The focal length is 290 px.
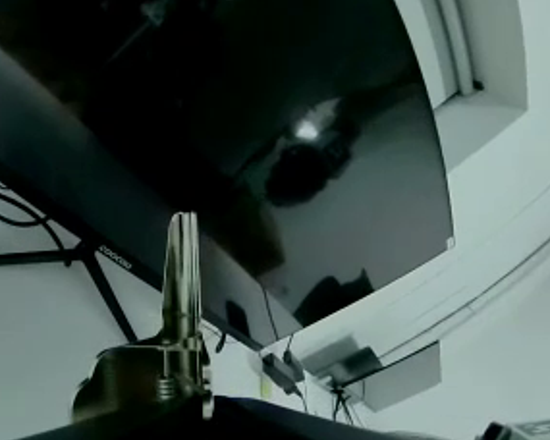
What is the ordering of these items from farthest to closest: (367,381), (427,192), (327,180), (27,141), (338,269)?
(367,381) > (338,269) > (427,192) > (327,180) > (27,141)

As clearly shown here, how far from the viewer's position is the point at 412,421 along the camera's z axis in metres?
1.32

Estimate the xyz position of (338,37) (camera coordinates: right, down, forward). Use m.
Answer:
(0.054, -0.144, 0.220)

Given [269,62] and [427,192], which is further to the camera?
[427,192]

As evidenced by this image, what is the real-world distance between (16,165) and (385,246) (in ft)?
1.38

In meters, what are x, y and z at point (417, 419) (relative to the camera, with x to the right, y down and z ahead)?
(0.809, 1.015, 1.316)

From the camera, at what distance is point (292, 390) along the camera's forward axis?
26.07 inches

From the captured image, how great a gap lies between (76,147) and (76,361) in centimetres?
23.6

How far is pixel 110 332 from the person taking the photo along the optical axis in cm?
32.7

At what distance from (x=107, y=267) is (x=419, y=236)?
459mm

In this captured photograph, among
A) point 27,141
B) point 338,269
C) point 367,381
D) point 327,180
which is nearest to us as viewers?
point 27,141

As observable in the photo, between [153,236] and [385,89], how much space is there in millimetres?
260

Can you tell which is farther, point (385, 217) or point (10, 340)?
point (385, 217)

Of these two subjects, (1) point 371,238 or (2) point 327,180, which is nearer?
(2) point 327,180

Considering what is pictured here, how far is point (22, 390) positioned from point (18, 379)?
0.040ft

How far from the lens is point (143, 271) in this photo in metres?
0.30

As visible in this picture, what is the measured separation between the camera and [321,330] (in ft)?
3.40

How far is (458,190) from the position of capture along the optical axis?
2.640 feet

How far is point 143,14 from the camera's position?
0.17m

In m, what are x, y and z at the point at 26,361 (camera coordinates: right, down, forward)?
(-0.241, 0.137, 0.198)

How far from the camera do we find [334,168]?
290 mm

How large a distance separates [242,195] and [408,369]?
3.428 ft

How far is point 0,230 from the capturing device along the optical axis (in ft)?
0.84
